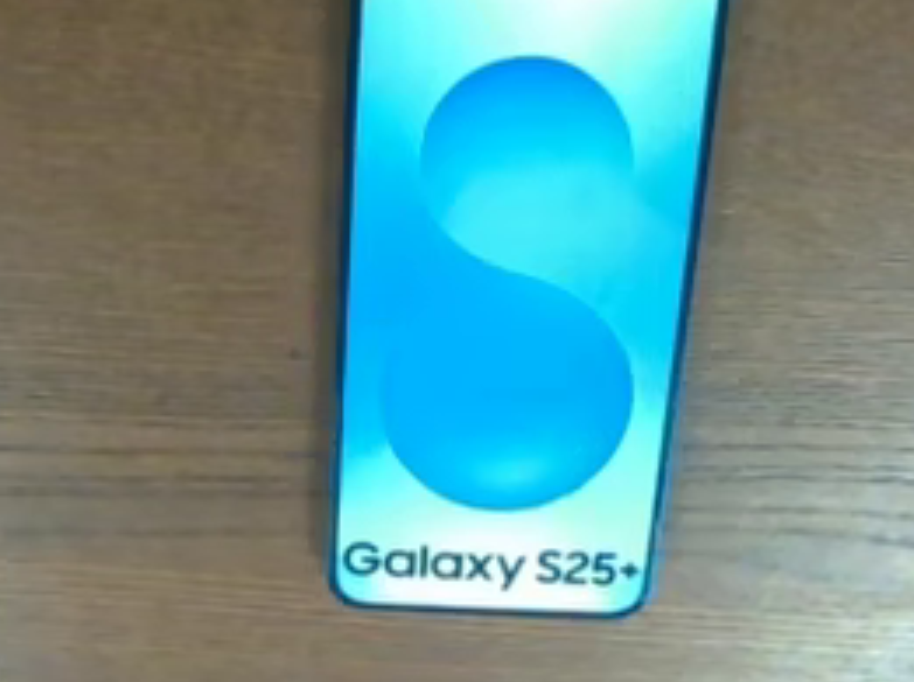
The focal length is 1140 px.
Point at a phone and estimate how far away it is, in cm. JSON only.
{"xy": [537, 26], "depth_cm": 22.8}
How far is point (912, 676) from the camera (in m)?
0.289
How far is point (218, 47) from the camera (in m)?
0.234
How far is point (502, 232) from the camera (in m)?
0.240
